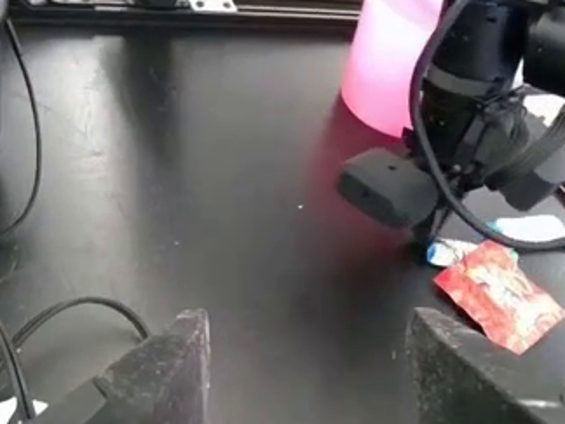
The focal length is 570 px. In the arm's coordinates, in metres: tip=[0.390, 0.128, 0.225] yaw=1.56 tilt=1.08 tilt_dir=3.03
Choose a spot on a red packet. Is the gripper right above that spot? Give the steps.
Red packet: pixel (487, 285)
Going straight down, the gripper lands: below the image
Offset right in the image ≈ 0.218 m
Offset up in the image ≈ 0.211 m
Image right, in the arm's axes = (cos(yaw), sin(yaw)) = (cos(1.56), sin(1.56)) = (0.011, 1.000)
Image up, in the arm's axes = (-sin(yaw), cos(yaw)) = (-1.000, 0.011)
Move = offset right · image right + offset up · image up = 0.218 · (0.011, 1.000) + 0.211 · (-1.000, 0.011) = (-0.209, 0.220) m
Target = tip + move = (0.390, 0.128) + (-0.209, 0.220) = (0.181, 0.348) m
Distance to move = √((-0.209)² + 0.220²) = 0.303 m
Lined up (within 0.02 m)? 0.303 ≥ 0.02, so no
